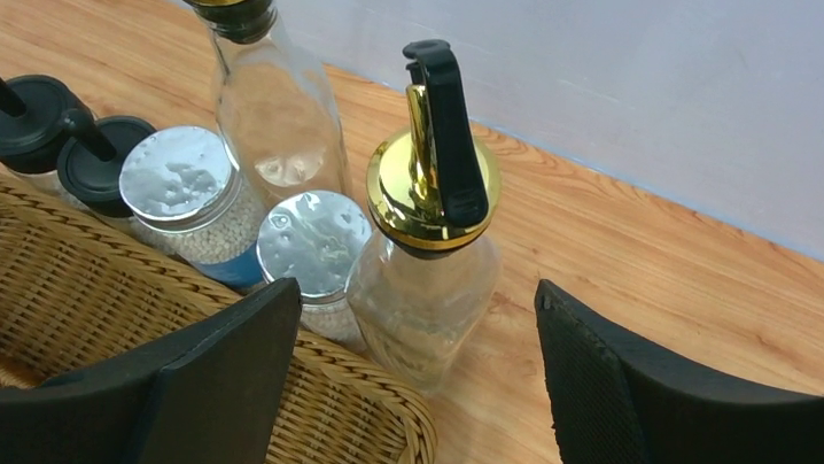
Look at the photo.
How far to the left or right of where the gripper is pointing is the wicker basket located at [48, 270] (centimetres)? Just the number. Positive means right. -28.5
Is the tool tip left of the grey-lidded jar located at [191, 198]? no
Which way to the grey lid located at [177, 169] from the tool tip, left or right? left
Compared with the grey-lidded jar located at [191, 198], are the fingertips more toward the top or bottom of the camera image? bottom
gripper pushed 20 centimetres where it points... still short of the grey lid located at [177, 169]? no
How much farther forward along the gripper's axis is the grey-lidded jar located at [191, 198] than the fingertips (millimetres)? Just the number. 88
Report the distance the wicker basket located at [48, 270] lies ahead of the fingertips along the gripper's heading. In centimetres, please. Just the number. 13.2
